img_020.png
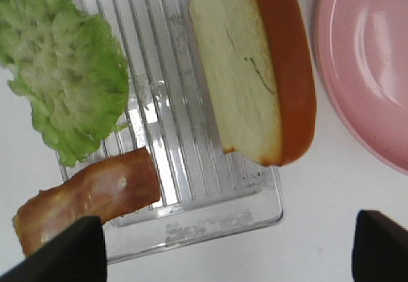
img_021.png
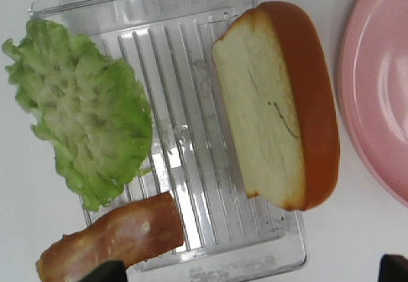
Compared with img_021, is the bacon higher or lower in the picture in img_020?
Higher.
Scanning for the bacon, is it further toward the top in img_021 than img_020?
No.
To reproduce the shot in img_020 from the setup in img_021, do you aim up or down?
Down.
